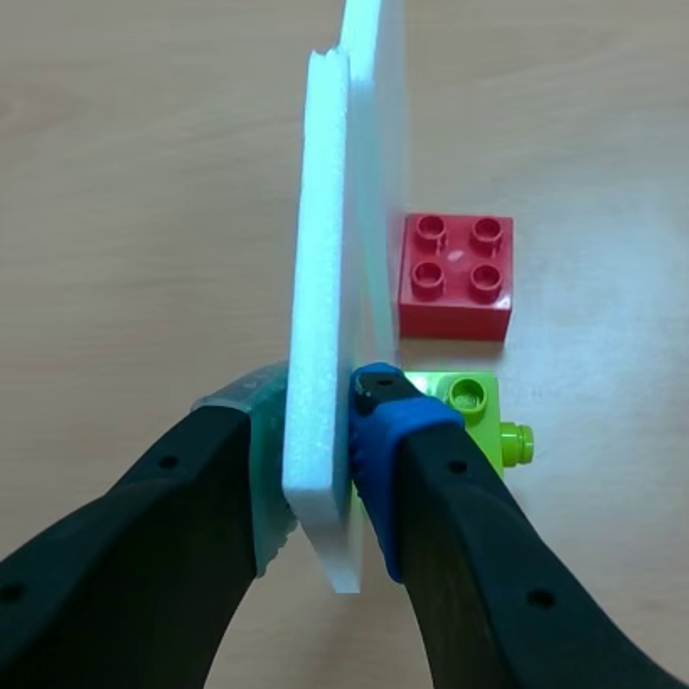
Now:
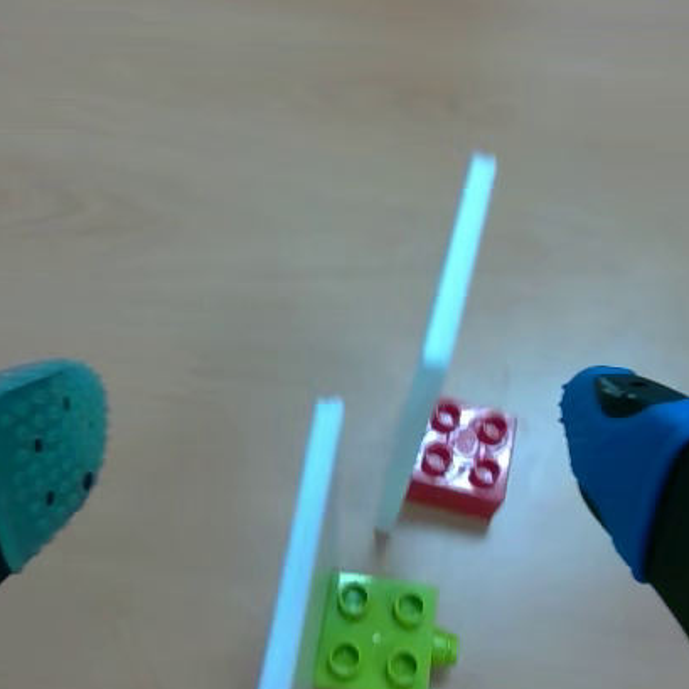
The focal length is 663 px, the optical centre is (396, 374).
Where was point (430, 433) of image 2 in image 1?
[413, 252]
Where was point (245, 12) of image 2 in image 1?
out of view
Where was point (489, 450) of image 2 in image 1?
[486, 259]
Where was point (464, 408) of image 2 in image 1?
[447, 225]
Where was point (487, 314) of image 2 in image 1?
[463, 129]
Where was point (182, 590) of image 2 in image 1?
hidden
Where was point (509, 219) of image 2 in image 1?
[472, 23]
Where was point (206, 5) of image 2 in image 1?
out of view
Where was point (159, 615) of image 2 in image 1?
hidden
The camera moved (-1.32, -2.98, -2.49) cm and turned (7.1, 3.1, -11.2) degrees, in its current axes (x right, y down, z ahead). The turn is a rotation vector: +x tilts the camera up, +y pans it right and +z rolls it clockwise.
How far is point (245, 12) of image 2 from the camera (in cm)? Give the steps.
Match in image 1: out of view, so can't triangulate
Estimated depth ~ 39.1 cm
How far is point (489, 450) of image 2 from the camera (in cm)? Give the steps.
Match in image 1: (486, 259)
Lens distortion: small
Corrected for the turn = (486, 259) rotated by (-7.1, -3.1, 11.2) degrees = (461, 358)
Shift in y = 358 - 450 = -92 px
Pixels from centre = 358 - 374 = -16 px
Depth = (focal length * move down - pixels from centre * move ahead) / shift = (663 * (-2.98) - (-16) * (-2.49)) / (-92) = (-1975.74 - 39.84) / (-92) = -2015.58 / (-92) = 21.9 cm
